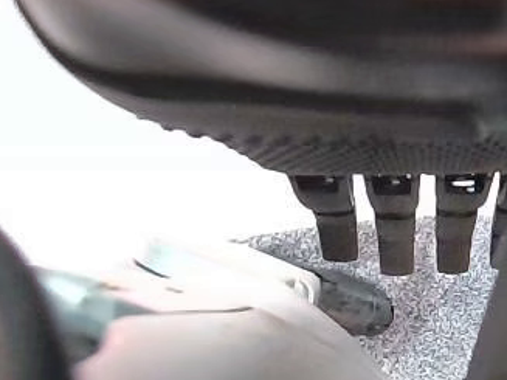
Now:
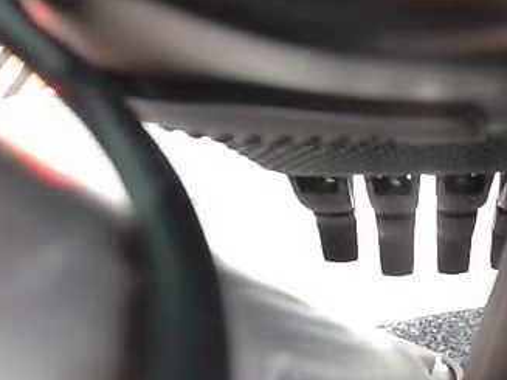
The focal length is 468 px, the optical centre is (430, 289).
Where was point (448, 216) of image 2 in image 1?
on the gripper
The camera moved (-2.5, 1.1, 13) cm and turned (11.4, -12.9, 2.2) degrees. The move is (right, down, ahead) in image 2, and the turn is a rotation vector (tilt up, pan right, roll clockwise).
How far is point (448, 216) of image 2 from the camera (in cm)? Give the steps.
Same point in image 1: it moves with the camera, so can't triangulate
Depth ~ 13.8 cm
